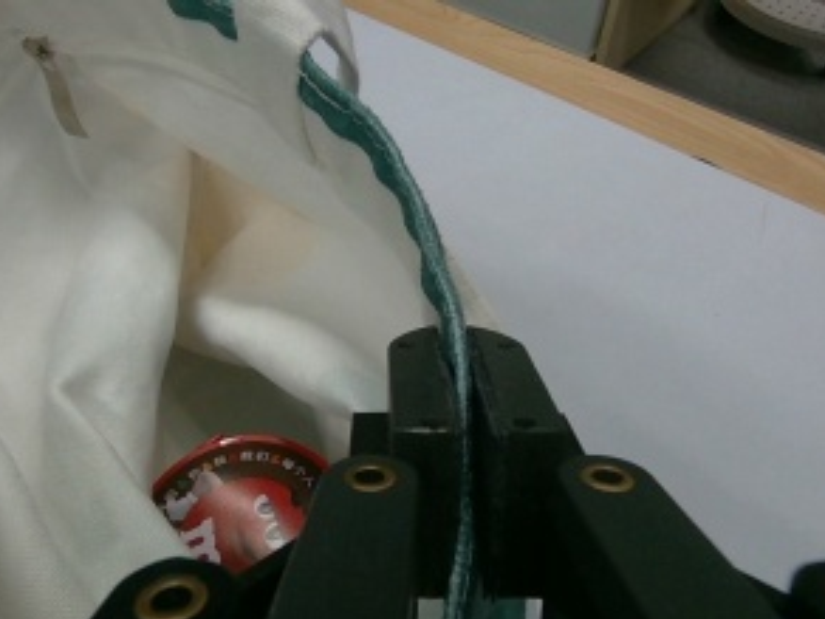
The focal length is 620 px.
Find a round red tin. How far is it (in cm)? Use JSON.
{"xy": [230, 501], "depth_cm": 17.2}
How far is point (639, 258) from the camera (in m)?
0.333
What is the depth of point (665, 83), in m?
1.521
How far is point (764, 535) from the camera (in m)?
0.241
